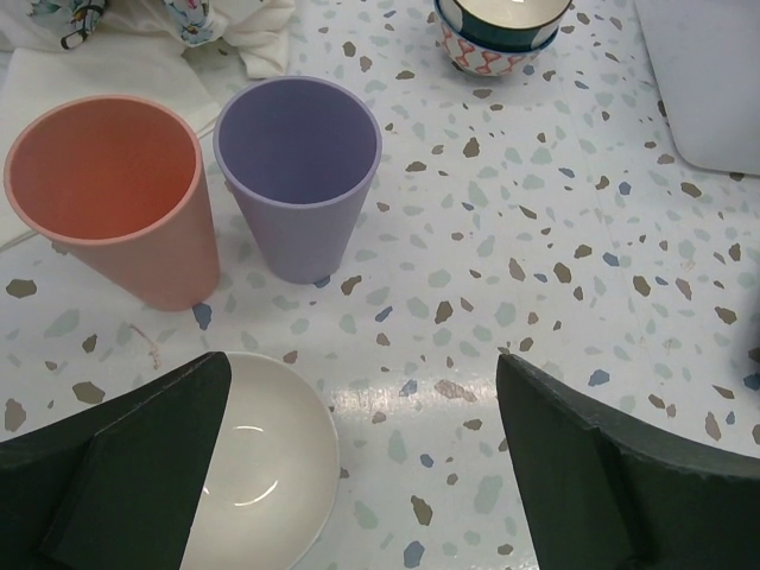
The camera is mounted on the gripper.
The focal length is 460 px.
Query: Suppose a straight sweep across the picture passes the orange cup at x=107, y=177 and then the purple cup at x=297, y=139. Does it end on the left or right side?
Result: Right
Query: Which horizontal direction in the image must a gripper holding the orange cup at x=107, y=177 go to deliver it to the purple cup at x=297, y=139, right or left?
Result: Right
